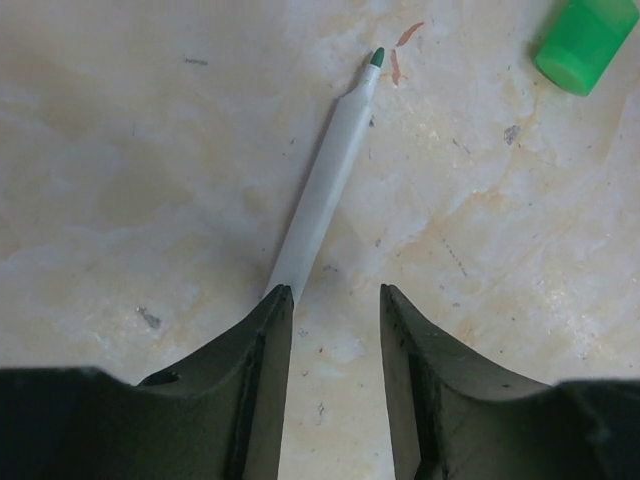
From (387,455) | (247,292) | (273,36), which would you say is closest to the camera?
(273,36)

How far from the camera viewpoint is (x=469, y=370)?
76 mm

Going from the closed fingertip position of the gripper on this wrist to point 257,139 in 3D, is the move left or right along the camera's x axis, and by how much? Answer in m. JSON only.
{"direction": "left", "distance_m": 0.027}

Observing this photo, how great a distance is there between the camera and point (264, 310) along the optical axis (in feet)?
0.378

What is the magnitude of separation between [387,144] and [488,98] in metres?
0.043

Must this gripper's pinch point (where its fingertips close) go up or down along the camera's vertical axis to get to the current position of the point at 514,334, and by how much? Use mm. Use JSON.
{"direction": "down", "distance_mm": 24}

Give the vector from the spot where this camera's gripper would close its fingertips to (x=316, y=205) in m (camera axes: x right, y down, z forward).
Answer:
(-0.007, -0.032, 0.010)

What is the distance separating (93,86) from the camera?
13.7 cm

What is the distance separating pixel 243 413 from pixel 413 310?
59 millimetres

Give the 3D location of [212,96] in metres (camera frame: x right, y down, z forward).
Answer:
(-0.035, -0.047, 0.144)

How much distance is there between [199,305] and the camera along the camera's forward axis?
16.3cm

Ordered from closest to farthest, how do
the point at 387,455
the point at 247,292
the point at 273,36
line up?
the point at 273,36 < the point at 247,292 < the point at 387,455

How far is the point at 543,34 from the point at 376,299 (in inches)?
4.69

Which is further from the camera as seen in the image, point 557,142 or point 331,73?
point 557,142

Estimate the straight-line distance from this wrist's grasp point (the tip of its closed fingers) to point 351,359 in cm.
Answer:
4.6

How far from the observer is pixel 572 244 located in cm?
18.6

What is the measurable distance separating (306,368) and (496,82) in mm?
135

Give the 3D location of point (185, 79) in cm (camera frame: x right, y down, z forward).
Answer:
(-4.3, -5.2, 14.1)

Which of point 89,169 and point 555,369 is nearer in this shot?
point 89,169

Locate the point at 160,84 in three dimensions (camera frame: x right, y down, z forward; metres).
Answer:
(-0.051, -0.050, 0.140)

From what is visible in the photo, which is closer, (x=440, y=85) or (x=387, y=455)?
(x=440, y=85)

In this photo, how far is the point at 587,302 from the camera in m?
0.196

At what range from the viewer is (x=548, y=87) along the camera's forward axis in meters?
0.163

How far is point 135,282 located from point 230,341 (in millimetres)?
78

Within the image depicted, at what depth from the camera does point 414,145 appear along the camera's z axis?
0.526ft

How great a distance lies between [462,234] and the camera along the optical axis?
17.5cm

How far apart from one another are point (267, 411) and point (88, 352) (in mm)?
102
